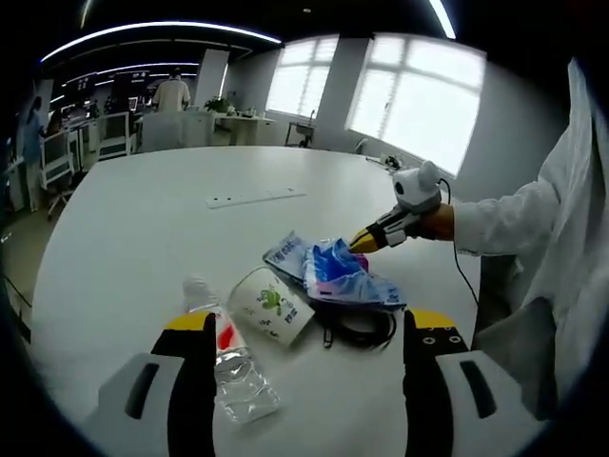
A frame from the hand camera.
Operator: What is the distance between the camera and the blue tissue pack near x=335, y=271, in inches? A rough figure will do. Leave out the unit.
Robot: 11
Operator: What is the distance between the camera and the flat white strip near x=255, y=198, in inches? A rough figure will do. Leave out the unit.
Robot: 20
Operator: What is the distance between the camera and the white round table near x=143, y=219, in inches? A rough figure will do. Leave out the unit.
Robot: 12
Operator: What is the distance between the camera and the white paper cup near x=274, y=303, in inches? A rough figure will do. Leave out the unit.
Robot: 8
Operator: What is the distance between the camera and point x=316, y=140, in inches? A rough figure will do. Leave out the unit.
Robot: 127
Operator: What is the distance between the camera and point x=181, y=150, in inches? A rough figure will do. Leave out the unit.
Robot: 29
